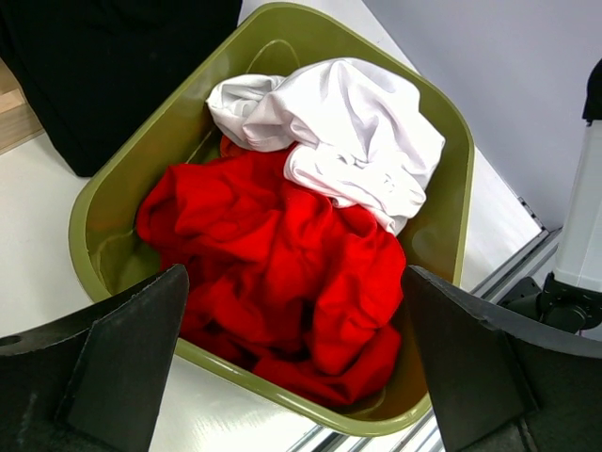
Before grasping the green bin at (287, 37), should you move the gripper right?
No.
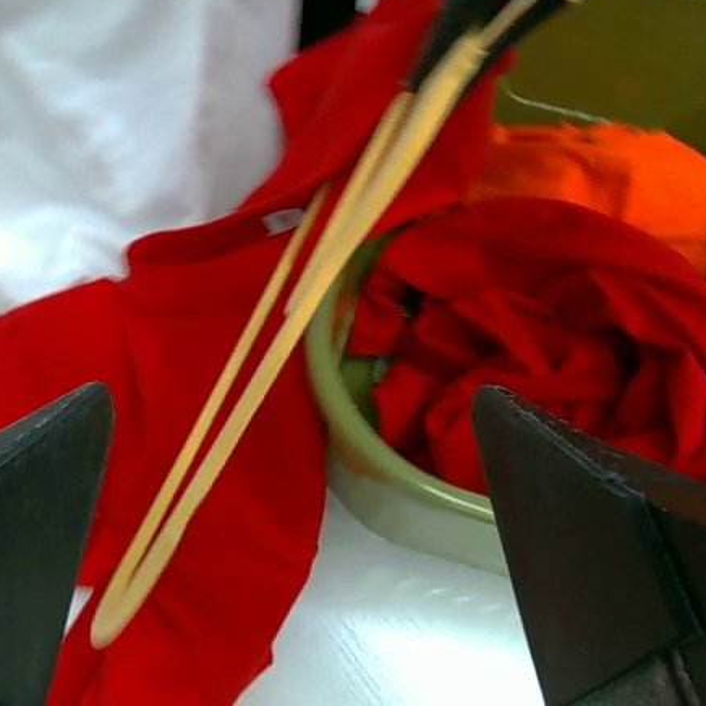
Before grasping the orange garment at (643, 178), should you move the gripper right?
Yes.
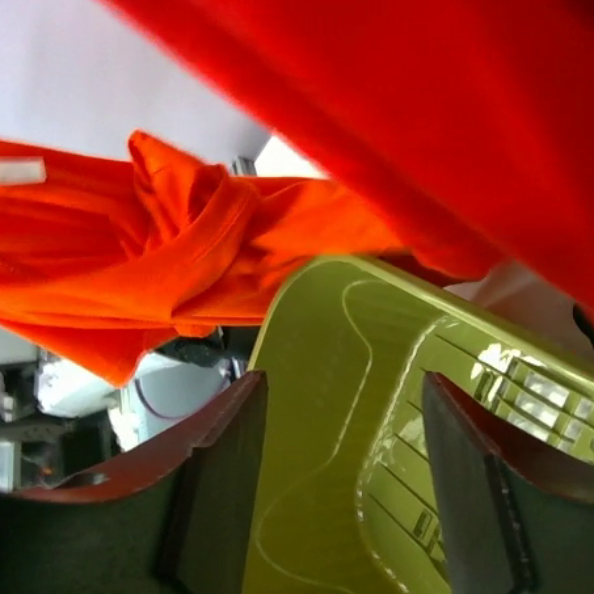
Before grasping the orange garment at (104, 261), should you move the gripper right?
No.
